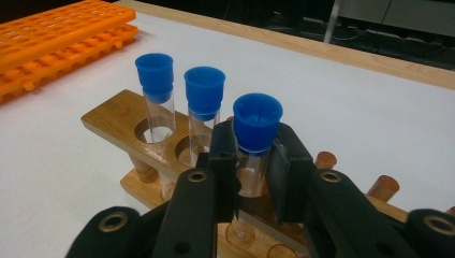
The camera defines the axes x right, y down, z forward. What's the position of the blue-capped tube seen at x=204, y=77 relative to it in centimeters?

(-0.9, -2.1, 9.5)

